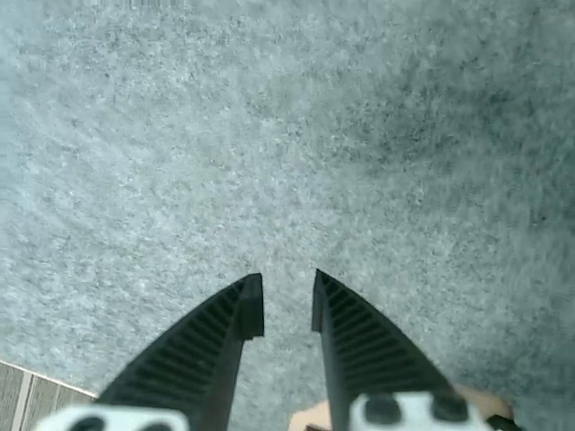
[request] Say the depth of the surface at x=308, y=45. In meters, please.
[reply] 0.196 m
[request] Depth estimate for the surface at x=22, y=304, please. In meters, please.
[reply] 0.242 m
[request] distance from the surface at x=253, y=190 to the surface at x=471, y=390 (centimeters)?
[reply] 16.6 cm
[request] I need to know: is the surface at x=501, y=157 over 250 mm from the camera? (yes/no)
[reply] No
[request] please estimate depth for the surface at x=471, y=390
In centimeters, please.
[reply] 23.0 cm
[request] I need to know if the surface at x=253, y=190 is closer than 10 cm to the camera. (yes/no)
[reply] No
